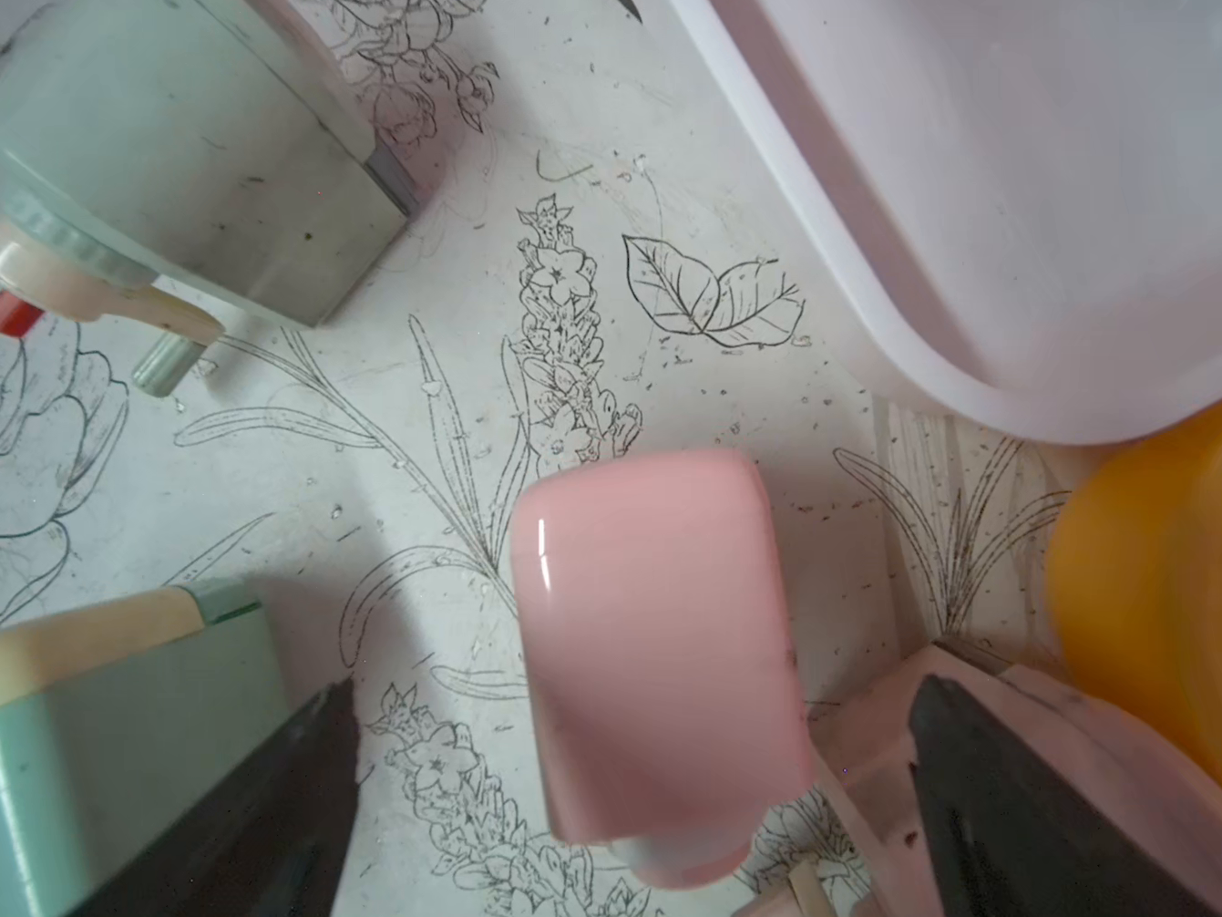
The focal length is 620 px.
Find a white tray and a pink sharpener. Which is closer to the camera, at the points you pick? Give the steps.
White tray: pixel (1135, 137), depth ≈ 21.9 cm
Pink sharpener: pixel (662, 664), depth ≈ 11.9 cm
Comparison: 11.9 < 21.9
Closer to the camera: pink sharpener
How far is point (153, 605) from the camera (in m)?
0.148
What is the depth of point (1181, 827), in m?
0.107
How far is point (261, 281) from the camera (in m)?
0.166
